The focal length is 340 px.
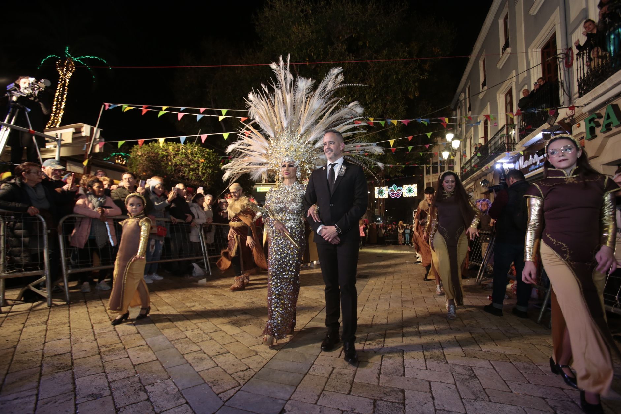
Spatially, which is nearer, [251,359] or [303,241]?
[251,359]

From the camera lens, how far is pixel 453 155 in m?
23.0

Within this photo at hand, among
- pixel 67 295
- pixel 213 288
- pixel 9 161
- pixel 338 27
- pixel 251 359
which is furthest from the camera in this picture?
pixel 338 27

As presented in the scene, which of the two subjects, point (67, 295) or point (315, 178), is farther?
point (67, 295)

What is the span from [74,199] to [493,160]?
61.9 ft

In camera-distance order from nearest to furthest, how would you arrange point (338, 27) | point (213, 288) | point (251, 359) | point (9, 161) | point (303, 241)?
point (251, 359)
point (303, 241)
point (213, 288)
point (9, 161)
point (338, 27)

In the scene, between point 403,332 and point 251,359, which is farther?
point 403,332

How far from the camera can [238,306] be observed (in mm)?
5004

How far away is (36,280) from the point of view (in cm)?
489

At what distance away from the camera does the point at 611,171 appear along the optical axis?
957 cm

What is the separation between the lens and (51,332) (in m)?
3.65

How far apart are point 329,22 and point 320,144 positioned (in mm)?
13331

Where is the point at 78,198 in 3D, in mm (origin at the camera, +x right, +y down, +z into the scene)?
(-4000, -154, 5896)

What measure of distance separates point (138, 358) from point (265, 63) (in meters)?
14.9

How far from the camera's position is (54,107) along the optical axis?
45.1ft

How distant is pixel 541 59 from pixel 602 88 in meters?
5.86

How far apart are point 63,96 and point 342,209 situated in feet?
52.4

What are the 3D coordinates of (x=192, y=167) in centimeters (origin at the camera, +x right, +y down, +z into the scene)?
(-406, -136, 1175)

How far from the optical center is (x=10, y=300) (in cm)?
495

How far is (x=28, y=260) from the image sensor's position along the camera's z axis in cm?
488

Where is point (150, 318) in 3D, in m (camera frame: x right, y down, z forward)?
(-1.99, 1.39, 4.26)

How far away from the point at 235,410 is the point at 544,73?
16143mm

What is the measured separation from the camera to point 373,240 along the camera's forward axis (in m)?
23.4
